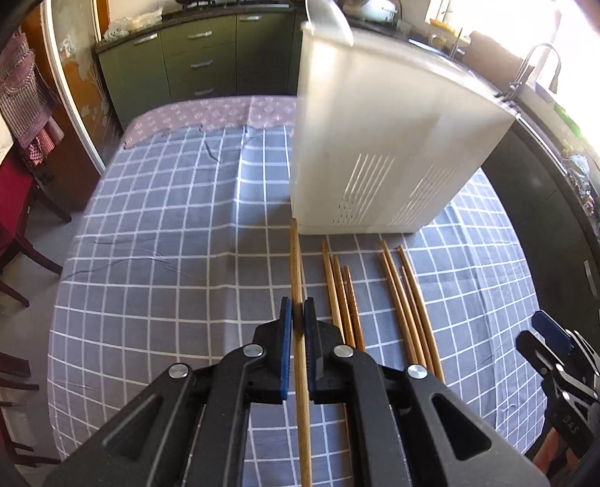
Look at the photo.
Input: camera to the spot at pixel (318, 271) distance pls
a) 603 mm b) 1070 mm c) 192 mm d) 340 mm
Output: c) 192 mm
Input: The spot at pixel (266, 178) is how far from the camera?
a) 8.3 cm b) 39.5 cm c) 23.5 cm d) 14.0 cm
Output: c) 23.5 cm
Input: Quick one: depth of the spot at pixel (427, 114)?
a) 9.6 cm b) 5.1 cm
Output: a) 9.6 cm
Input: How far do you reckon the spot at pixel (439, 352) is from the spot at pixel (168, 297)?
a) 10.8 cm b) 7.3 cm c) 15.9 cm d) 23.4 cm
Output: d) 23.4 cm
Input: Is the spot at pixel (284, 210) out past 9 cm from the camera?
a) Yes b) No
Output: a) Yes
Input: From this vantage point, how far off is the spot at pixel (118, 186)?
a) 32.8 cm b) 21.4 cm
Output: b) 21.4 cm
